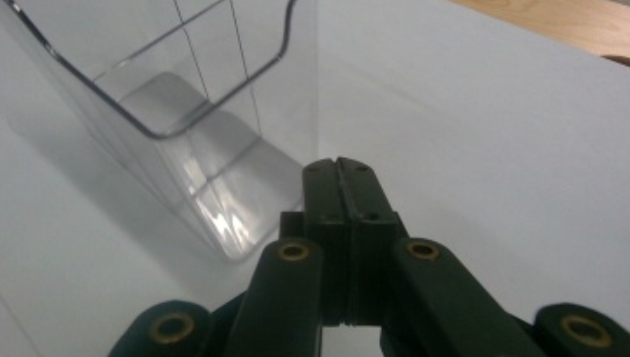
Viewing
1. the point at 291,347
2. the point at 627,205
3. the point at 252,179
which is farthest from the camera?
the point at 627,205

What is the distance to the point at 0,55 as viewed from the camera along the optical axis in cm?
24.5

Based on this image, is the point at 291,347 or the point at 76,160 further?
the point at 76,160

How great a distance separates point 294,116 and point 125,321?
0.353ft

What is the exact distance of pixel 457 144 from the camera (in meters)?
0.20

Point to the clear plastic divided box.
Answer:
[167,91]

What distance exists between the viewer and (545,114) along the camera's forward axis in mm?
205

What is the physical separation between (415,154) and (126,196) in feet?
0.47

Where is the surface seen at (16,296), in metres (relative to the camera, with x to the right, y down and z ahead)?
(-0.127, 0.050, 0.157)

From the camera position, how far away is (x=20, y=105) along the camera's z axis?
220mm

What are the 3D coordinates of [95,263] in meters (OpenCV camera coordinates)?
(-0.097, 0.038, 0.165)

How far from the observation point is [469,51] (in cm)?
23.3

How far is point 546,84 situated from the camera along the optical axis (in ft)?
0.71

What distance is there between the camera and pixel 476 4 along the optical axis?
291mm

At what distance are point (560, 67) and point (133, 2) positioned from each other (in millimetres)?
230

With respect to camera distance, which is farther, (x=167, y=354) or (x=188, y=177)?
(x=188, y=177)

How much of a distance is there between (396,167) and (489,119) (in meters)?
0.06

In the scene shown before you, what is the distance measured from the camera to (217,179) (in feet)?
0.37
